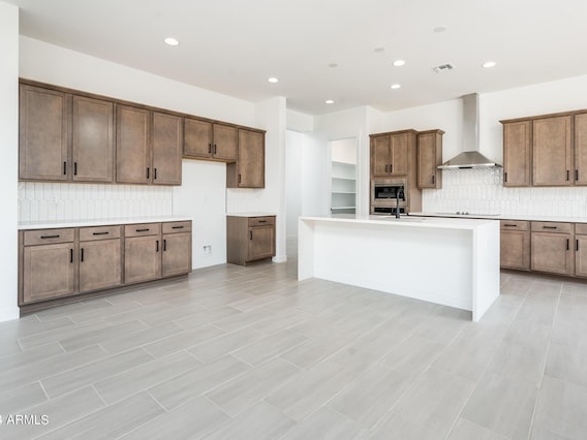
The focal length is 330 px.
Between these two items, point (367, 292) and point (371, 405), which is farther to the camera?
point (367, 292)

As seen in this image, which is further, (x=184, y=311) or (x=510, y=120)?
(x=510, y=120)

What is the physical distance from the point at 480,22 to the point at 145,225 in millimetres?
4457

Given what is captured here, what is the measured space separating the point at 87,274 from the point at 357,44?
4.09m

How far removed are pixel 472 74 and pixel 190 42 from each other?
3.95 meters

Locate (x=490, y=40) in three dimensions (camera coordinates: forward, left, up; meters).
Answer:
(3.75, -2.26, 2.06)

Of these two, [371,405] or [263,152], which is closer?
[371,405]

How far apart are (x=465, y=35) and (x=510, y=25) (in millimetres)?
421

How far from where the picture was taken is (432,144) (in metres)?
6.05

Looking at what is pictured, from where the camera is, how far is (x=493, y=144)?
5642 mm

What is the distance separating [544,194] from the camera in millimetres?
5171

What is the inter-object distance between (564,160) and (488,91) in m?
1.69

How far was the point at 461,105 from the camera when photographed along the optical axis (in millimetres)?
5964

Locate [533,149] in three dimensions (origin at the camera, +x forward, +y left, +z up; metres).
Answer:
(4.95, -3.66, 1.08)

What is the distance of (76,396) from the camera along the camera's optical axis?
1982 millimetres

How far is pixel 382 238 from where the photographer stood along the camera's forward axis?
4037mm

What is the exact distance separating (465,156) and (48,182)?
19.9ft

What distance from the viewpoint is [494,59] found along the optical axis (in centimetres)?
427

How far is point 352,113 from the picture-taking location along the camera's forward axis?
678 centimetres

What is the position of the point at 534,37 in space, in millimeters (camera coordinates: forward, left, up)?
(3663, -2724, 2057)

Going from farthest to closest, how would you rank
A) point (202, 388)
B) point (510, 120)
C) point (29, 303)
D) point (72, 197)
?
point (510, 120) → point (72, 197) → point (29, 303) → point (202, 388)

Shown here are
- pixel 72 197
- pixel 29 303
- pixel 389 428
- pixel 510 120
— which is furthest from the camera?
pixel 510 120

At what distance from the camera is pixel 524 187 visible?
5277 mm
